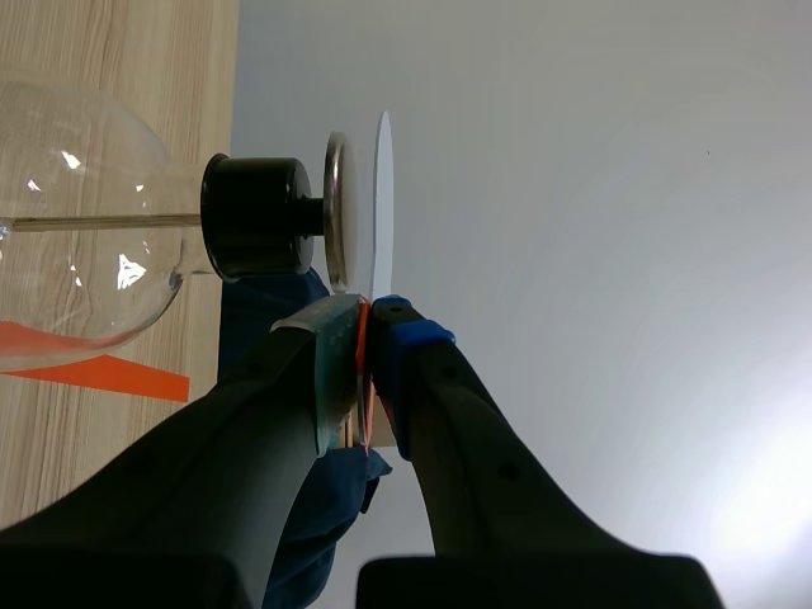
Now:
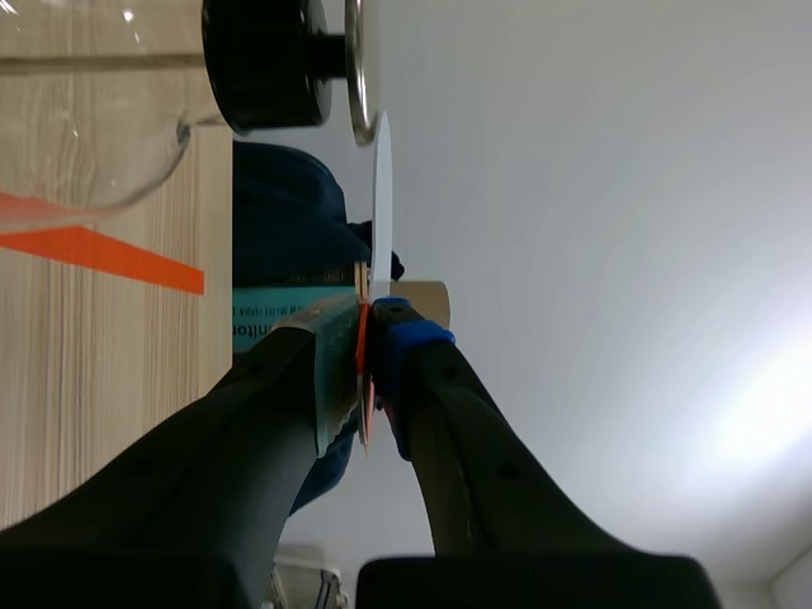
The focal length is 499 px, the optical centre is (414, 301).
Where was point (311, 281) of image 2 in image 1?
hidden
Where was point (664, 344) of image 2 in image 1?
[652, 429]
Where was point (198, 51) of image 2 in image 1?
[195, 213]
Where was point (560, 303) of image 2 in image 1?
[545, 392]
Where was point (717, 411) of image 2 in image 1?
[714, 497]
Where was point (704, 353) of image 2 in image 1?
[693, 437]
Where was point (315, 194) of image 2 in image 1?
[300, 297]
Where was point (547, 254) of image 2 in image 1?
[529, 344]
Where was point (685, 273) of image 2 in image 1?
[665, 358]
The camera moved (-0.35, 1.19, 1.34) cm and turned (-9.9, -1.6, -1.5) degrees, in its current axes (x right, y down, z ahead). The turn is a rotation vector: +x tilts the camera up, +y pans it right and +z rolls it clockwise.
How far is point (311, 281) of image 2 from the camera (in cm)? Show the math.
Match in image 1: hidden, so can't triangulate
Depth by eye: about 52.2 cm
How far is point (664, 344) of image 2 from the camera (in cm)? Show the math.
Match in image 1: (652, 429)
Lens distortion: small
Corrected for the turn = (652, 429) rotated by (9.9, 1.6, 1.5) degrees = (660, 347)
Disparity in x = 660 - 664 = -4 px, too small to triangulate
Depth by eye: about 114.8 cm
